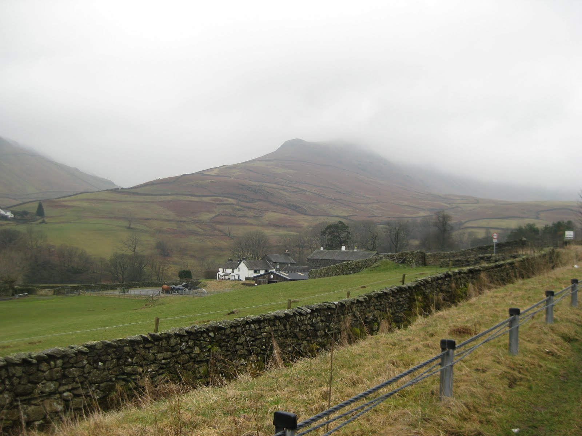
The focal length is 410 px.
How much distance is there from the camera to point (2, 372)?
7.01 metres

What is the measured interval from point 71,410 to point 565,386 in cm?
858

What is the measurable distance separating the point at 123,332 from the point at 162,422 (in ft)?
57.4

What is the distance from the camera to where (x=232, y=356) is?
9.70m

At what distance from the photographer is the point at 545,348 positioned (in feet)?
26.8

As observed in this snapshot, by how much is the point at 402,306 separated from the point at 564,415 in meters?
8.35

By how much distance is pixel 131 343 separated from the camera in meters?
8.65

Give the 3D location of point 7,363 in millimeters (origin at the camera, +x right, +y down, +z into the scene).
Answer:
(-4893, 2517, 7102)

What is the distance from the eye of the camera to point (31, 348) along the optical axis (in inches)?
814

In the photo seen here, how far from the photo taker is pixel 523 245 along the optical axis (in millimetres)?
34250

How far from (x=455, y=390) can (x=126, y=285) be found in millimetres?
78682

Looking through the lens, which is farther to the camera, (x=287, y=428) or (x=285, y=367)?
(x=285, y=367)

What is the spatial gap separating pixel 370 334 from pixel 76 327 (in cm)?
2374

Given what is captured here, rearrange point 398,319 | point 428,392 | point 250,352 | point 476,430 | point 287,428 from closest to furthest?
point 287,428 < point 476,430 < point 428,392 < point 250,352 < point 398,319

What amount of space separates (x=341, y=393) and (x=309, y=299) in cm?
1762

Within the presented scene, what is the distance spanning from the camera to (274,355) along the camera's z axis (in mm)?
9992

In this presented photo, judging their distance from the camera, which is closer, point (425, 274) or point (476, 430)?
point (476, 430)

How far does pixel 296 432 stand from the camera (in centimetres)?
440

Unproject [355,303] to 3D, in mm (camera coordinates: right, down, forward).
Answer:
(1918, 2534, 12242)

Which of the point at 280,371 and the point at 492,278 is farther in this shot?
the point at 492,278

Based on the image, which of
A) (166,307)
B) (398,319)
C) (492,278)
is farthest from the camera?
(166,307)

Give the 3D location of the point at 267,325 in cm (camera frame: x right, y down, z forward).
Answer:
(-60, 269, 1034)

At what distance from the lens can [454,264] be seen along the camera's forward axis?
3197 cm
